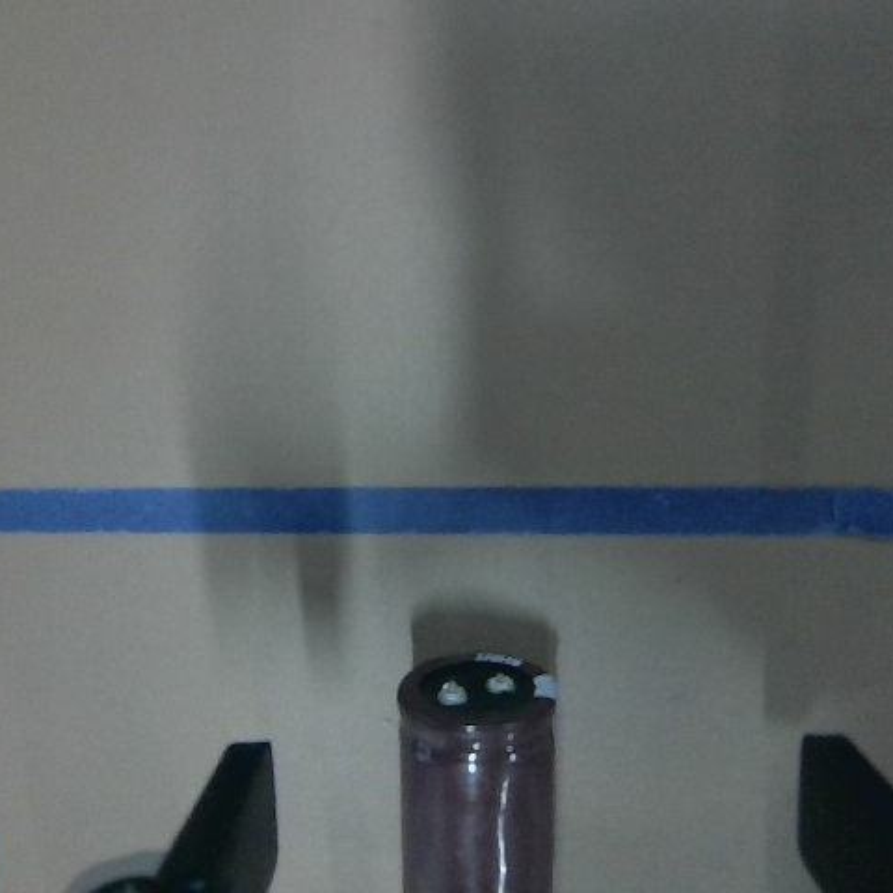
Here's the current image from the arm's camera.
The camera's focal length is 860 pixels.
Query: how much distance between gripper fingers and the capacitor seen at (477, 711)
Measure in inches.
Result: 0.6
